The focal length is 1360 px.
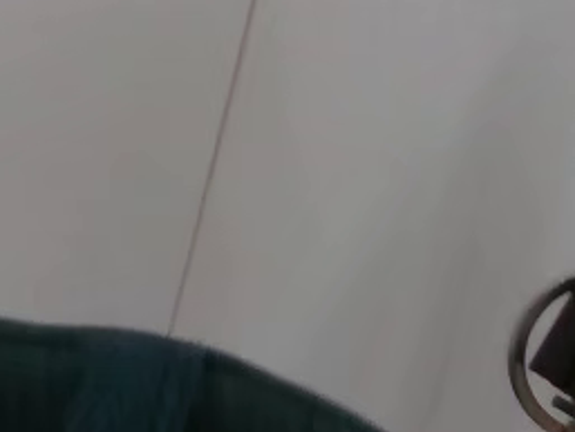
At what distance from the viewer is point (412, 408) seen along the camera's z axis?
1006 mm

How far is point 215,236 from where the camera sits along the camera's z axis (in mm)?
762

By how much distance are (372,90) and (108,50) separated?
0.892ft

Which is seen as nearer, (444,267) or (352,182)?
(352,182)

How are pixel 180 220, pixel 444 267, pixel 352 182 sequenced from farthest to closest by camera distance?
pixel 444 267 > pixel 352 182 > pixel 180 220

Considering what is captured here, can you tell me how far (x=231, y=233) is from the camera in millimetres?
775

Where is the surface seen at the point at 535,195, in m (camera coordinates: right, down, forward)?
(0.200, -0.017, 1.149)

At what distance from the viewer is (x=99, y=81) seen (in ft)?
2.16

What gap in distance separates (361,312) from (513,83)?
0.875ft

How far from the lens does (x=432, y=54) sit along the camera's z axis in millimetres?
962

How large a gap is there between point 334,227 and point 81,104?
267mm

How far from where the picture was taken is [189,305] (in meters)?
0.75

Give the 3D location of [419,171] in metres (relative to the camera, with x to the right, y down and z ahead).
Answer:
(0.091, -0.032, 0.967)

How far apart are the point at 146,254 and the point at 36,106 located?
0.396 feet

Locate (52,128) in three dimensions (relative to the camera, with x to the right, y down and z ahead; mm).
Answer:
(-110, -41, 632)

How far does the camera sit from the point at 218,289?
77.2 cm

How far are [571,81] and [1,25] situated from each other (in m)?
0.70

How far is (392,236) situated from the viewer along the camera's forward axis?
3.093 ft

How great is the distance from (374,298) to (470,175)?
156mm

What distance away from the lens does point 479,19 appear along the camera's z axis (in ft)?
3.34

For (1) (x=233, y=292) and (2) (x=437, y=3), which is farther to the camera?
(2) (x=437, y=3)

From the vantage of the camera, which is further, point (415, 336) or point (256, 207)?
point (415, 336)

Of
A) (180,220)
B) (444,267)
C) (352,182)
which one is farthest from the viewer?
(444,267)
